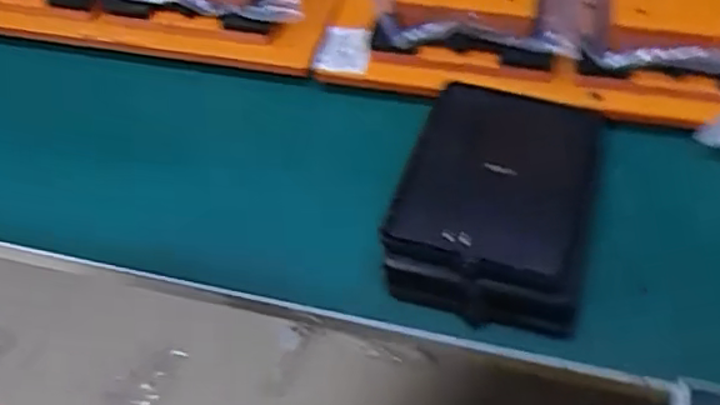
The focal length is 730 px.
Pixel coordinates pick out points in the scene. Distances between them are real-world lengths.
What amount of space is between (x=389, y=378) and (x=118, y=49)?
81.7 centimetres

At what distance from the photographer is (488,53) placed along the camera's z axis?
55.7 centimetres

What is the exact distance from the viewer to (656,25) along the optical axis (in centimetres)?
54.0

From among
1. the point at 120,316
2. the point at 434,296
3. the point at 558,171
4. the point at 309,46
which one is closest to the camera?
the point at 434,296

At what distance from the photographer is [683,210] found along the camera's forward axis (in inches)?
19.09

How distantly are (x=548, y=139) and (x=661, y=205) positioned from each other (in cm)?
8.7

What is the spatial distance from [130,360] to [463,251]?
3.270 ft

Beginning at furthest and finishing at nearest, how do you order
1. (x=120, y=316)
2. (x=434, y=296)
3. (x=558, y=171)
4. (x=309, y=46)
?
(x=120, y=316) > (x=309, y=46) > (x=558, y=171) > (x=434, y=296)

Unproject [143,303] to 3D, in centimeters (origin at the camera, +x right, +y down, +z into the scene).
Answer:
(-38.8, 18.0, 129.9)

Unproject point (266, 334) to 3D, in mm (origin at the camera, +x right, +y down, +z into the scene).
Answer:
(-167, 237, 1305)

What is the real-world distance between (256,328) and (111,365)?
0.260m

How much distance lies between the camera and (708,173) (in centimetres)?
50.7

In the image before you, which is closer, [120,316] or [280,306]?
[280,306]

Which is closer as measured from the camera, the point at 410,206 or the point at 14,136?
the point at 410,206

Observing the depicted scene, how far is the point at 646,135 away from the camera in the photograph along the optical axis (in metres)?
0.528

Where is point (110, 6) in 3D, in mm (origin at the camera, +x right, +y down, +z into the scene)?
(-211, -165, 613)

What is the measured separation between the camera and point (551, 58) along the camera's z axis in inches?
21.45

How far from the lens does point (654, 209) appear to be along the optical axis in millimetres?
486

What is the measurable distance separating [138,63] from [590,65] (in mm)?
371

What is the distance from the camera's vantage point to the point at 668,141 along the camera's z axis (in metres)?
0.524

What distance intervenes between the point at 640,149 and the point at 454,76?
5.80 inches

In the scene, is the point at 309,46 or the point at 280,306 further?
the point at 309,46

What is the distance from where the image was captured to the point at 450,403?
3.983 feet
